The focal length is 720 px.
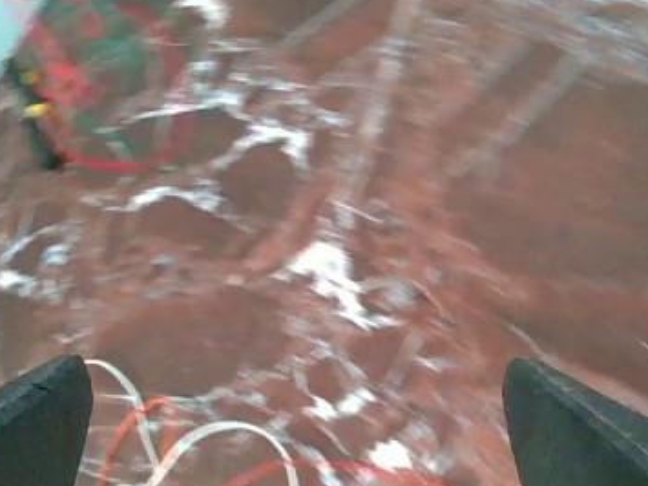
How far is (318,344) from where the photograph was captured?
43.8cm

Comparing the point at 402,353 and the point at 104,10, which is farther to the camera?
the point at 104,10

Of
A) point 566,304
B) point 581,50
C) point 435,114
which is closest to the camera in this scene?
point 566,304

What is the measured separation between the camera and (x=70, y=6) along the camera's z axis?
28.36 inches

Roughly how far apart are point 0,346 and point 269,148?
10.83 inches

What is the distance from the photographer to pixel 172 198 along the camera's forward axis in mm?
547

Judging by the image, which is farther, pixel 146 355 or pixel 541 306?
pixel 146 355

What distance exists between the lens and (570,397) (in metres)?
0.111

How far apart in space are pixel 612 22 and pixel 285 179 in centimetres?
22.6

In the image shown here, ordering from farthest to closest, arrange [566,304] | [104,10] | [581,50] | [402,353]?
[104,10] → [581,50] → [402,353] → [566,304]

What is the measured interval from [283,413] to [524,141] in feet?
0.710

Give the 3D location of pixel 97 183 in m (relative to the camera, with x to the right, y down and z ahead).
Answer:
(-0.189, -0.049, 0.594)

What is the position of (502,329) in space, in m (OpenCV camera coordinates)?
(0.097, 0.047, 0.389)

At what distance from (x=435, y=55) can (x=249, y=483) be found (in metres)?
0.300

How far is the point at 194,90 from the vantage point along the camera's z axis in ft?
1.916

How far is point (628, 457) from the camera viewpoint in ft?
0.294

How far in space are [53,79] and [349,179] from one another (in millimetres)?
364

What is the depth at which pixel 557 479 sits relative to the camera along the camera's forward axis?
0.095 m

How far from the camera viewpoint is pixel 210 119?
0.562 m

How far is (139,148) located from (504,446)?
514mm

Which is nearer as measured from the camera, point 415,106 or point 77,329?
point 415,106

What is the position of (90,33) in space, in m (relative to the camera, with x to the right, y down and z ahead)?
(-0.223, -0.199, 0.686)

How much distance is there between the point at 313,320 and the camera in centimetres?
44.7
